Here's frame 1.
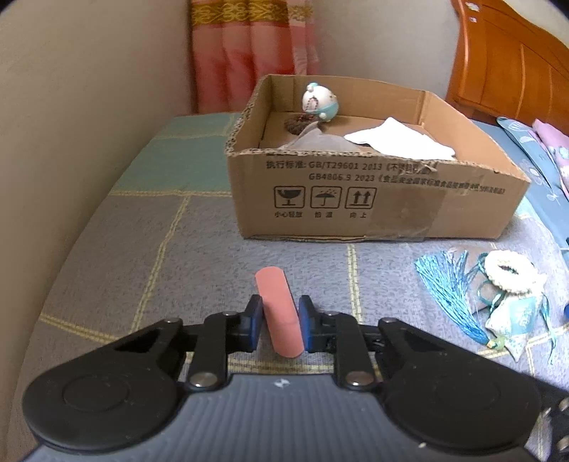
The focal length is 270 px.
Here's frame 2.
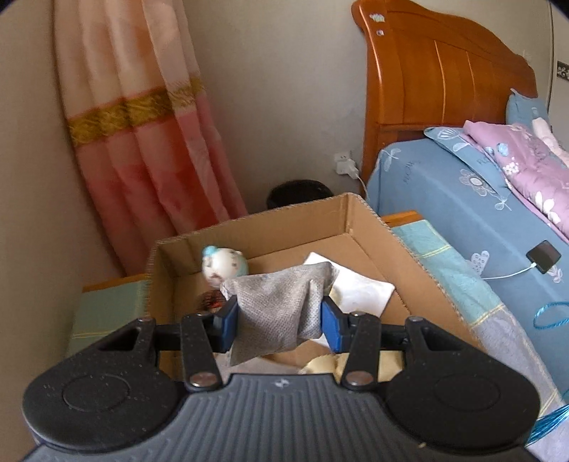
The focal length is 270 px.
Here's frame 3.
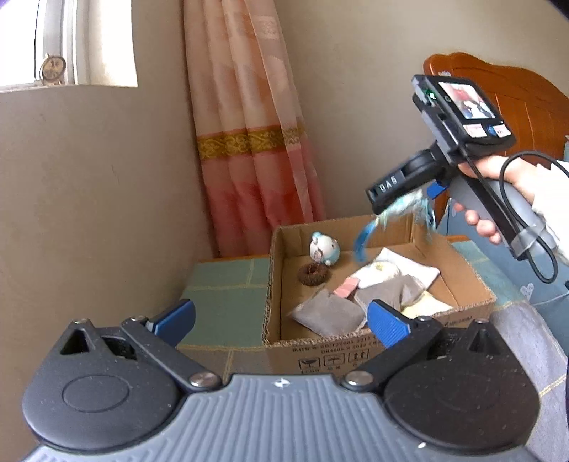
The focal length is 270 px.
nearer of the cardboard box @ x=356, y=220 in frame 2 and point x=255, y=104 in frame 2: cardboard box @ x=356, y=220 in frame 2
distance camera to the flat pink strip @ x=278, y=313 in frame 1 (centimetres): 16
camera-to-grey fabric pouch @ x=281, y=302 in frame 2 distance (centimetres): 14
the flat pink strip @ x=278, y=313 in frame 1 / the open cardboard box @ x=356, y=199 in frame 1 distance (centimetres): 9
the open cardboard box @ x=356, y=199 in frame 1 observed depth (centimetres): 17
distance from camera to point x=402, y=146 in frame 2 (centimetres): 88
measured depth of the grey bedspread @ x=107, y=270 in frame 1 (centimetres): 18
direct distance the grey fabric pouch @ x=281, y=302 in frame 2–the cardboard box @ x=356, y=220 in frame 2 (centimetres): 22
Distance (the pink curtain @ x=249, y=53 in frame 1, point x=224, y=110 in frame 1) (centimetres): 16
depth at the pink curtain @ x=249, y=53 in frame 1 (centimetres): 51
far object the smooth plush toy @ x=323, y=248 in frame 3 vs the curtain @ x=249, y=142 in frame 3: curtain
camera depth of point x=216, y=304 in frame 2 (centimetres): 27
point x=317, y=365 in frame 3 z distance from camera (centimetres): 24
